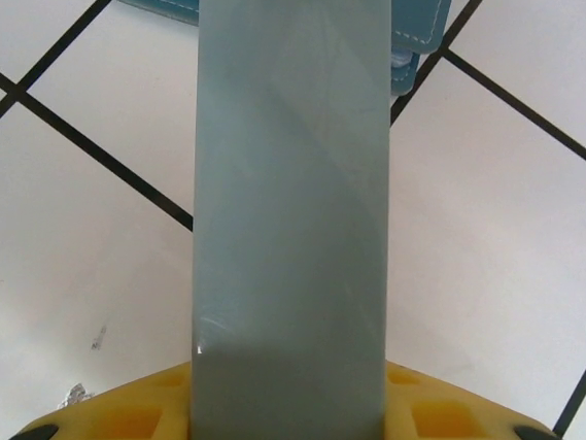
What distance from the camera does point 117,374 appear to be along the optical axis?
11.4cm

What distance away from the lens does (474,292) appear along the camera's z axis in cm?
13.1

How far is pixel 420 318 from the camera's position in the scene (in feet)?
0.42

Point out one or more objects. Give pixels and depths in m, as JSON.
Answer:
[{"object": "flat grey-blue strip", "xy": [290, 240], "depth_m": 0.063}]

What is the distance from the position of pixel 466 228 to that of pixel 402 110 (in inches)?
1.74

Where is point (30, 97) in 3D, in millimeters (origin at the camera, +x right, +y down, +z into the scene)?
(-82, -39, 125)

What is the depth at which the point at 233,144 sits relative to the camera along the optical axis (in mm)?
63

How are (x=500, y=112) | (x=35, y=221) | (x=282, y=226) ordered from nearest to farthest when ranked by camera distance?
(x=282, y=226) < (x=35, y=221) < (x=500, y=112)

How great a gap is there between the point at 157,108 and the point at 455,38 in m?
0.11

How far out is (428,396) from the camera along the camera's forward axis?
7.3 cm

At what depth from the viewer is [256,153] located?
64mm

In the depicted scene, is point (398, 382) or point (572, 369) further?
point (572, 369)

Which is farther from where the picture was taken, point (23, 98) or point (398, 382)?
point (23, 98)

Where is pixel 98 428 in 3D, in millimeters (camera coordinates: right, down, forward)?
(-33, 35, 66)

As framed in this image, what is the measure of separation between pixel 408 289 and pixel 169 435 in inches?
3.47

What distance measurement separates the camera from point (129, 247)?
12.1cm

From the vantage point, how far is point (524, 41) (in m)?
0.15

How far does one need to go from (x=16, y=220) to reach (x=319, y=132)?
10.3cm
